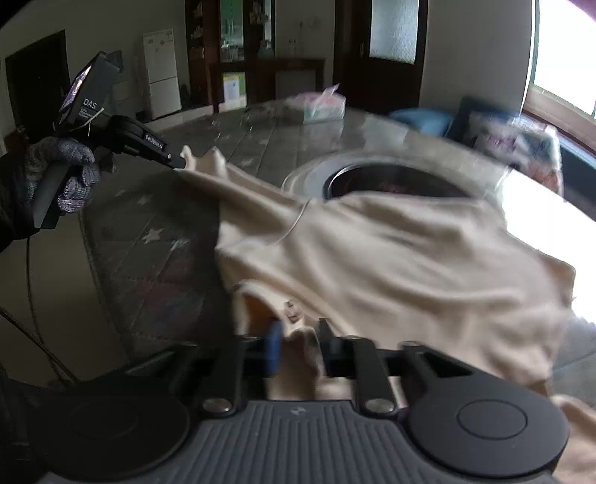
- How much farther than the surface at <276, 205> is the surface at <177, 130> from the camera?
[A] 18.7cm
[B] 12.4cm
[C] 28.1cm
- [C] 28.1cm
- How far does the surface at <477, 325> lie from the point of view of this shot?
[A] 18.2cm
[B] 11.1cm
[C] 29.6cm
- [A] 18.2cm
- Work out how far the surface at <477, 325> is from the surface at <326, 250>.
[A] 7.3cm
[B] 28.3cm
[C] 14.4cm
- [C] 14.4cm
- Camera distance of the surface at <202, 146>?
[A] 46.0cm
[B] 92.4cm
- [A] 46.0cm
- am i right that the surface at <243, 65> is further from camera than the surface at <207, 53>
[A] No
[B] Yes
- [A] No
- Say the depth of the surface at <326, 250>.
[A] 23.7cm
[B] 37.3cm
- [A] 23.7cm
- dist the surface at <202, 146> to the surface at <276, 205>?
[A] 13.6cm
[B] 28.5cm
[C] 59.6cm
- [B] 28.5cm
